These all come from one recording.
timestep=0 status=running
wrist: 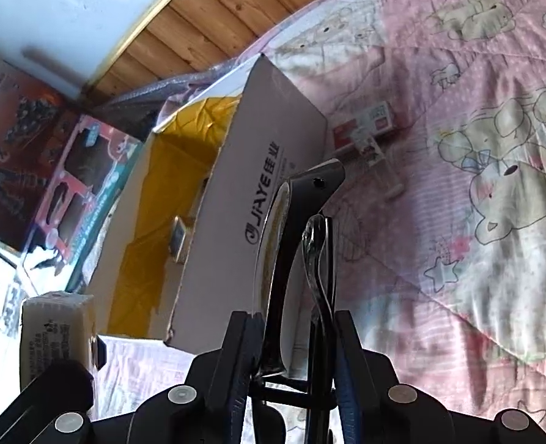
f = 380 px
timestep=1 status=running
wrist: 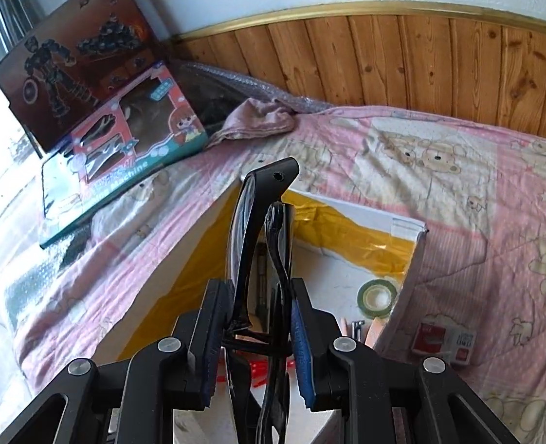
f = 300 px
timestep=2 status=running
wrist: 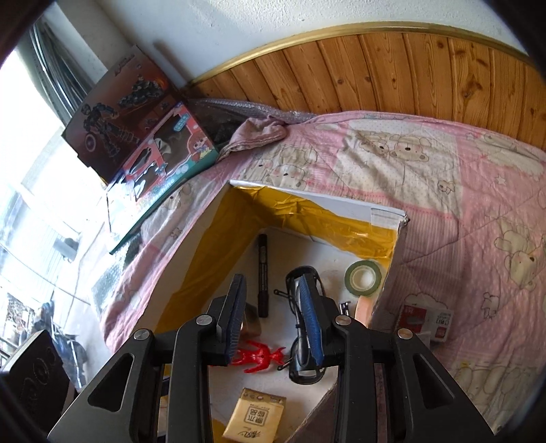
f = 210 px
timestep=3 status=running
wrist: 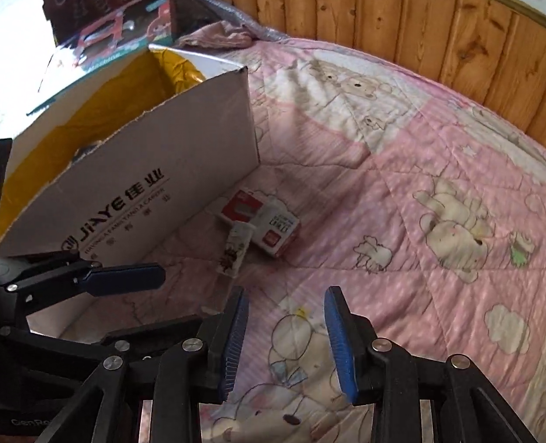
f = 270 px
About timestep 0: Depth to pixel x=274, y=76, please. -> 38.2 centimeters
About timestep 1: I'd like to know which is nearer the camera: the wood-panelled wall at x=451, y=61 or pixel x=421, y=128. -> The wood-panelled wall at x=451, y=61
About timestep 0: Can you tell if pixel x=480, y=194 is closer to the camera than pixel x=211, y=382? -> Nope
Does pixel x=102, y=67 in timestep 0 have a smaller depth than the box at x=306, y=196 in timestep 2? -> Nope
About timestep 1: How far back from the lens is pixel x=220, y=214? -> 35.5 centimeters
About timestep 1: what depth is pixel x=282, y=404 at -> 10.9 centimeters
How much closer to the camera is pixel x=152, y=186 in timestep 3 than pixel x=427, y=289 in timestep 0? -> 4.8 centimeters
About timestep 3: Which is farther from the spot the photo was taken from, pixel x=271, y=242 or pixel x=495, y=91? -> Pixel x=495, y=91
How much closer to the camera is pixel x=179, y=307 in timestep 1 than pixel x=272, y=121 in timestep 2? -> 19.8 centimeters
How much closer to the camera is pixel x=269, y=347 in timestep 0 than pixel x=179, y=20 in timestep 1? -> 50.8 centimeters
